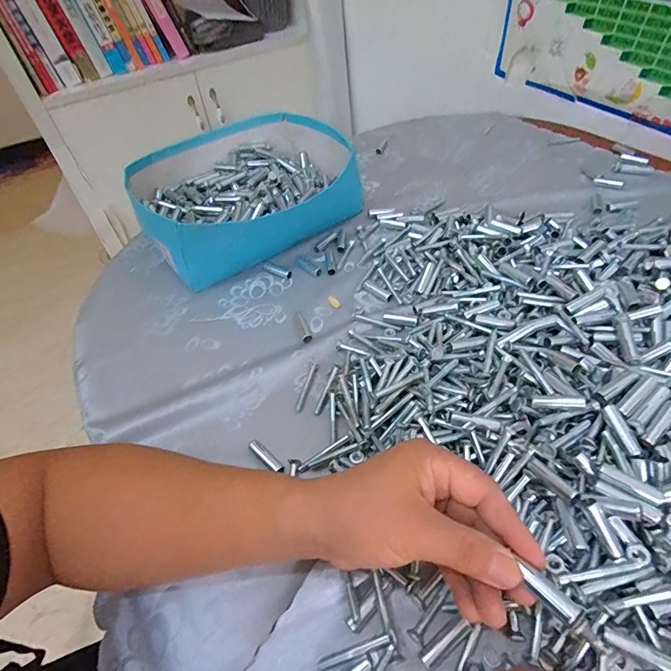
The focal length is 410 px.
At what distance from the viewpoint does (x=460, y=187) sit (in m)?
0.629

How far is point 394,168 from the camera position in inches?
27.57

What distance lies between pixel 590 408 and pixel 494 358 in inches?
3.45

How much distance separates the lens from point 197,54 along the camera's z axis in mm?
1060

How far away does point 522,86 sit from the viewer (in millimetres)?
791

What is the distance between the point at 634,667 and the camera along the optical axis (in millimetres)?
251

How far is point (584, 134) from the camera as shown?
748mm

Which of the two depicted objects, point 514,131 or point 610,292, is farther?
point 514,131

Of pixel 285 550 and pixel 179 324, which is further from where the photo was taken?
pixel 179 324

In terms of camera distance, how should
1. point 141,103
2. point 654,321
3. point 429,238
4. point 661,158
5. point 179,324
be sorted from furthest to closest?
point 141,103, point 661,158, point 429,238, point 179,324, point 654,321

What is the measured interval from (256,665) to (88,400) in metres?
0.298

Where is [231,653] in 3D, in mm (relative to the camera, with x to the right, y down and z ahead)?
(-70, 214, 275)

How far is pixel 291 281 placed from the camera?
524 millimetres

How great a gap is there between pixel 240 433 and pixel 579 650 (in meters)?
0.296

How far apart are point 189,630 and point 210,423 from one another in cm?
16.3

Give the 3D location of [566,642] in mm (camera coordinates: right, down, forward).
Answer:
(148, 197, 263)

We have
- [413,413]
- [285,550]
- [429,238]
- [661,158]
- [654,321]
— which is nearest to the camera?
[285,550]

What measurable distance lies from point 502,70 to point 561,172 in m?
0.325

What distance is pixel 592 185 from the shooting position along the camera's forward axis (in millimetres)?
608

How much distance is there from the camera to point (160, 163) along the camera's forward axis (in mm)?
598

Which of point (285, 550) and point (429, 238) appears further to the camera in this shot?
point (429, 238)

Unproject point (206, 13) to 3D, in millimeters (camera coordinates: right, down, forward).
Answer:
(-348, -868, 1102)

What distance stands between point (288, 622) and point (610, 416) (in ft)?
0.938
